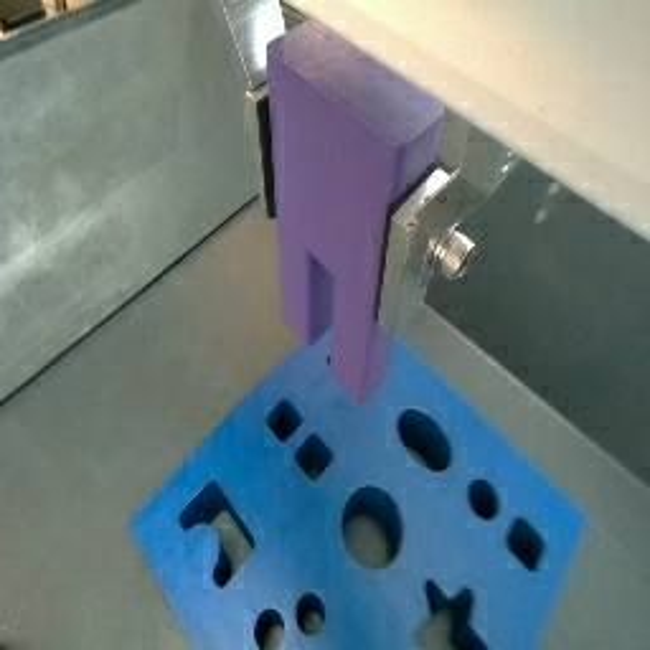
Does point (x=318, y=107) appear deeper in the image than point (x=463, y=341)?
Nope.

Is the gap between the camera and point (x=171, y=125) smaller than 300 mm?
Nope.

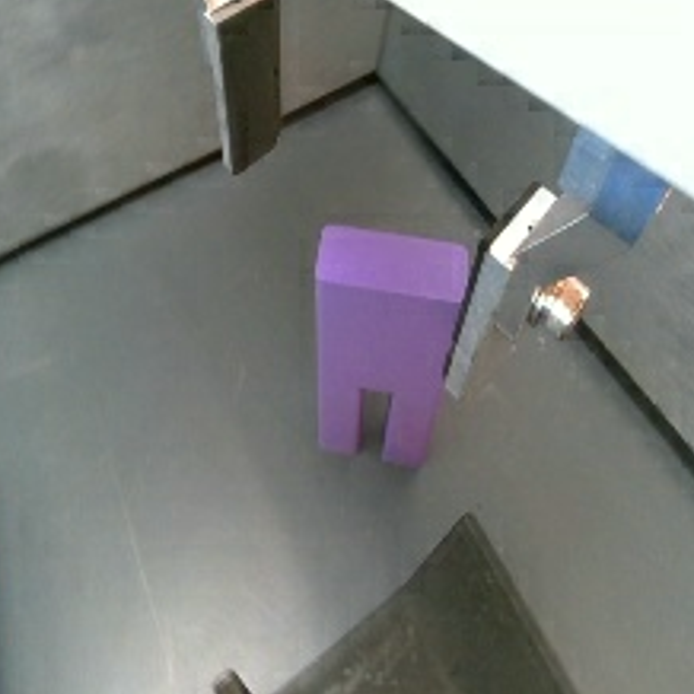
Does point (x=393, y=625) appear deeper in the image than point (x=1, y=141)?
Nope.

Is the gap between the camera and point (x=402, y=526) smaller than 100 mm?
Nope.

